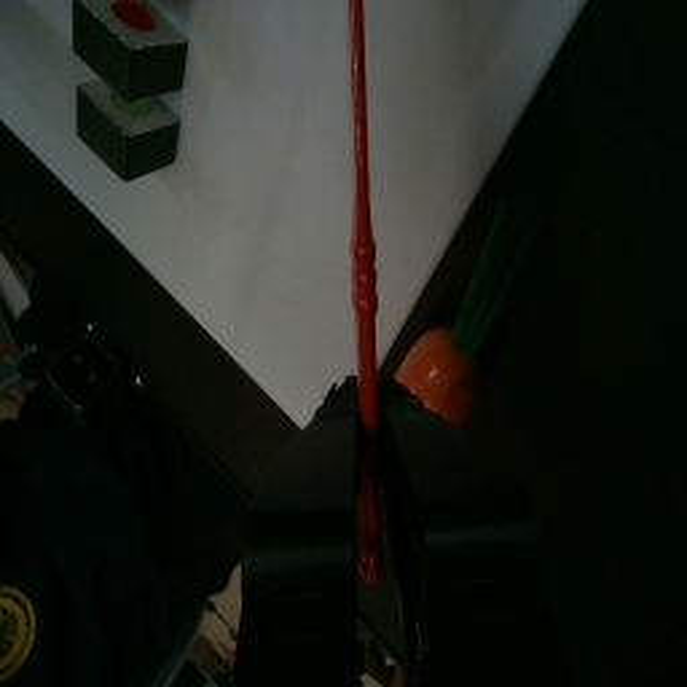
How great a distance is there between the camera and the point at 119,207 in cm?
29.6

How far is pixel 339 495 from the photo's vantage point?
0.256ft

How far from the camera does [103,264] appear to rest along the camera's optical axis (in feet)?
1.09

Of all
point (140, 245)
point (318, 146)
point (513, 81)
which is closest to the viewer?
point (513, 81)

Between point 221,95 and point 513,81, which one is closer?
point 513,81

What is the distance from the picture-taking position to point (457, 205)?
0.614ft

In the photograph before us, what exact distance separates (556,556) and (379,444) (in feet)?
0.60

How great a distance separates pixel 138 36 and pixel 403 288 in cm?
15.8

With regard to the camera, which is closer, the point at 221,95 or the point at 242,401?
the point at 221,95

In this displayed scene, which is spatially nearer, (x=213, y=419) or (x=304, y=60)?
(x=304, y=60)

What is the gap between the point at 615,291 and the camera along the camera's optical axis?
0.17 meters

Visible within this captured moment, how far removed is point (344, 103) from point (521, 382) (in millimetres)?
131

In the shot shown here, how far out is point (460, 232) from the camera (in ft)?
0.63

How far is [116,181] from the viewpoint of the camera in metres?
0.28

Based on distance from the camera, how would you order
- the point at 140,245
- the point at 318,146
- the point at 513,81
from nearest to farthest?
the point at 513,81 → the point at 318,146 → the point at 140,245

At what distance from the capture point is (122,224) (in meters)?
0.30

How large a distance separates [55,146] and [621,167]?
1.153 ft

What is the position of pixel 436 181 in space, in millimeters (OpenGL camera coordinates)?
(40, 55, -187)

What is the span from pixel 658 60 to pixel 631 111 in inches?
0.50

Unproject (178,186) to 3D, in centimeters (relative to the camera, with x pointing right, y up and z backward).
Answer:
(-10.5, 7.4, -26.2)

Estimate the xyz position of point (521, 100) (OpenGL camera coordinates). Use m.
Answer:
(0.068, 0.070, -0.160)

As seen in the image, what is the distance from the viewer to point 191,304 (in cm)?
30.2

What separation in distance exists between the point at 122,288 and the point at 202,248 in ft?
0.35
